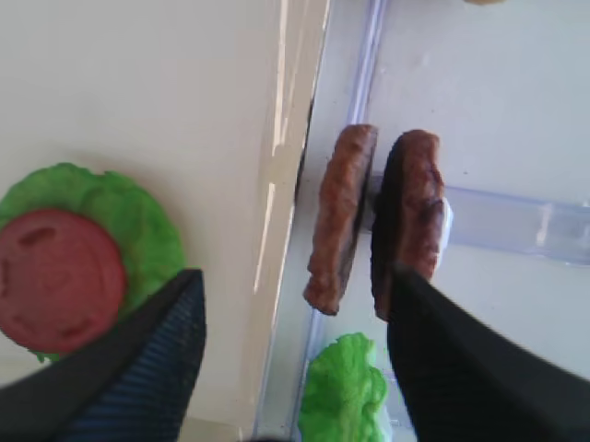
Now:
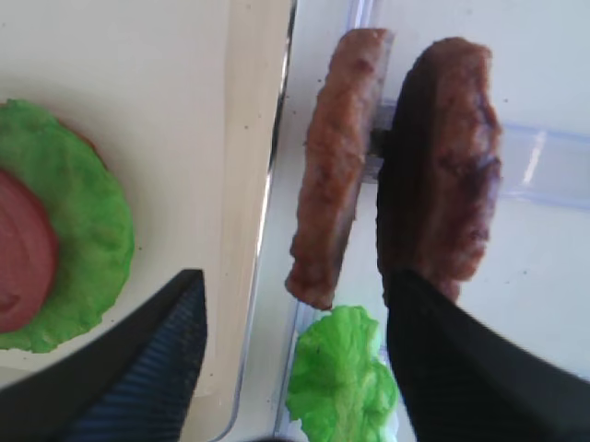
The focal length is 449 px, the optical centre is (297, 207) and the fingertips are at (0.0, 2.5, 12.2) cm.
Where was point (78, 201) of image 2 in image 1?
[145, 244]
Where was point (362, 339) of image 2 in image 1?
[362, 355]
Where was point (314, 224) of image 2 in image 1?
[325, 244]
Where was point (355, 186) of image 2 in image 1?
[351, 221]
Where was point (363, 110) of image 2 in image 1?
[356, 173]
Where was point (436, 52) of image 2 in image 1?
[404, 139]
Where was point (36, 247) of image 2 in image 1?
[111, 280]
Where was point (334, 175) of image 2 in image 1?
[338, 212]
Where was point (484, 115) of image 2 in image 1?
[432, 175]
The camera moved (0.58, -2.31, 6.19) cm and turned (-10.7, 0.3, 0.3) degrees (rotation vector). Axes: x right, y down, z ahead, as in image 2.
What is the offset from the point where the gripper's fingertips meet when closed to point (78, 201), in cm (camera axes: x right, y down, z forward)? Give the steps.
Same point in image 1: (145, 244)
Lens distortion: small
With the camera's turn undone = (145, 244) rotated by (10.7, -0.3, -0.3) degrees = (142, 161)
Disparity in x = 142 − 78 = 64 px
Pixels from centre = 142 − 297 = -155 px
Depth = (focal length × move right − pixels from centre × move ahead) ÷ disparity = (449 × 0.58 − (-155) × 6.19) ÷ 64 = (260.42 − (-959.45)) ÷ 64 = 1219.87 ÷ 64 = 19.1 cm
Right of the camera = (x − centre x) × depth ÷ focal length = (78 − 297) × 19.1 ÷ 449 = -9.3 cm
Down from the camera = (y − centre y) × depth ÷ focal length = (201 − 207) × 19.1 ÷ 449 = -0.3 cm
From the fingertips = (right, down, depth) − fingertips = (-9.3, -0.3, 19.1) − (0.0, 2.5, 12.2) = (-9.3, -2.8, 6.9) cm
Would the fingertips close on that exact spot? no
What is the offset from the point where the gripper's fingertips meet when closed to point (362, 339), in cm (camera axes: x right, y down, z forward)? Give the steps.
Same point in image 1: (362, 355)
Lens distortion: small
With the camera's turn undone = (362, 355) rotated by (10.7, -0.3, -0.3) degrees = (357, 266)
Disparity in y = 266 − 339 = -73 px
Pixels from centre = 266 − 207 = 59 px
Depth = (focal length × move down − pixels from centre × move ahead) ÷ disparity = (449 × (-2.31) − 59 × 6.19) ÷ (-73) = (-1037.19 − 365.21) ÷ (-73) = -1402.4 ÷ (-73) = 19.2 cm
Right of the camera = (x − centre x) × depth ÷ focal length = (362 − 297) × 19.2 ÷ 449 = 2.8 cm
Down from the camera = (y − centre y) × depth ÷ focal length = (339 − 207) × 19.2 ÷ 449 = 5.6 cm
From the fingertips = (right, down, depth) − fingertips = (2.8, 5.6, 19.2) − (0.0, 2.5, 12.2) = (2.8, 3.1, 7.0) cm
Would the fingertips close on that exact spot? no
